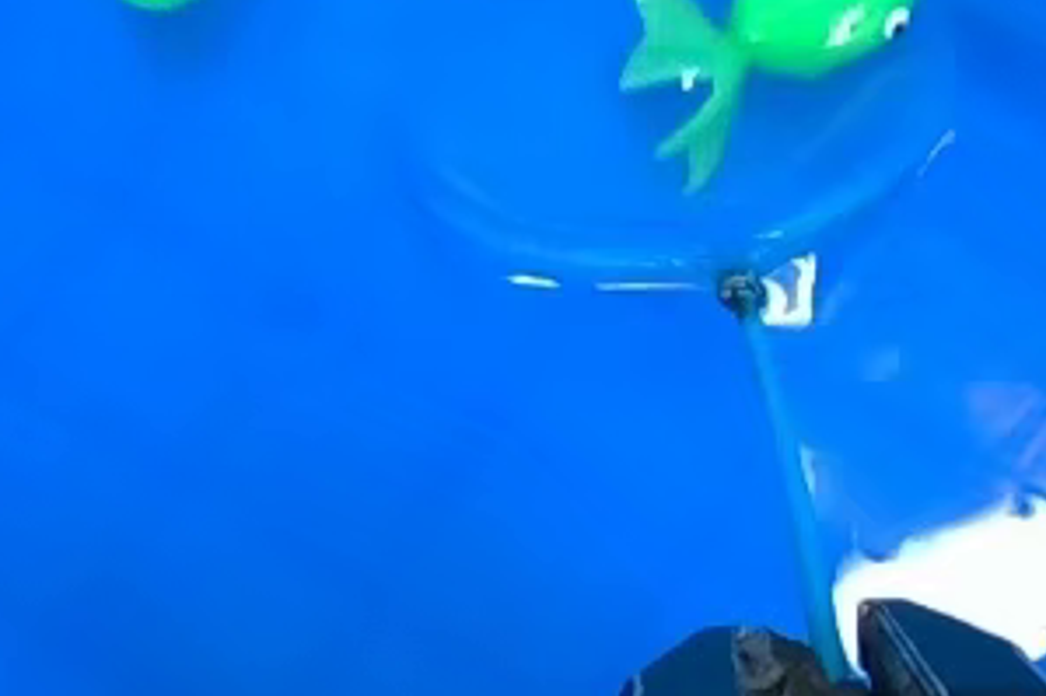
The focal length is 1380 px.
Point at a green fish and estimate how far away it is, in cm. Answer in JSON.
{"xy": [820, 5], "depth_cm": 17.1}
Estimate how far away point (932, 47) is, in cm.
17.6
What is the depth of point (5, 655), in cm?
17.9
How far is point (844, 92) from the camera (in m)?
0.176
